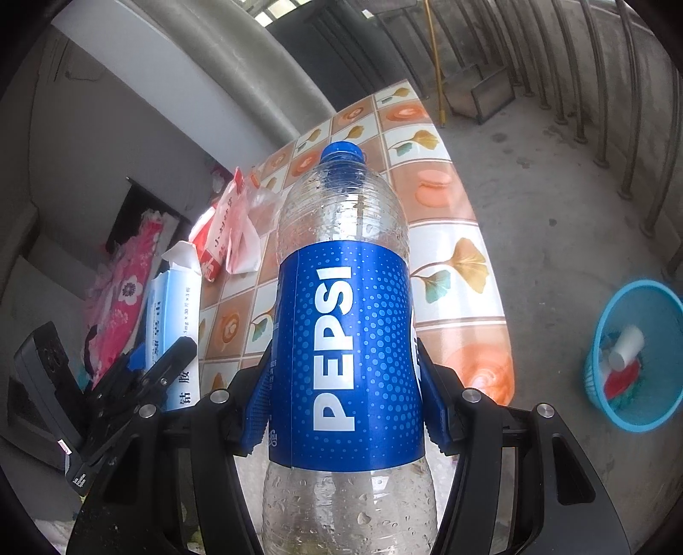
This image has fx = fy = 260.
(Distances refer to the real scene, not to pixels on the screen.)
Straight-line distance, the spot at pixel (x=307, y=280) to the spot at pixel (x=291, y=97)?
91.8 cm.
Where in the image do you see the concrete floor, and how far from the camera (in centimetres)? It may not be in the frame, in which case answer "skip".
(x=551, y=222), 55.0 cm
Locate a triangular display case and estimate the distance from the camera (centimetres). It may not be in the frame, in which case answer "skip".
skip
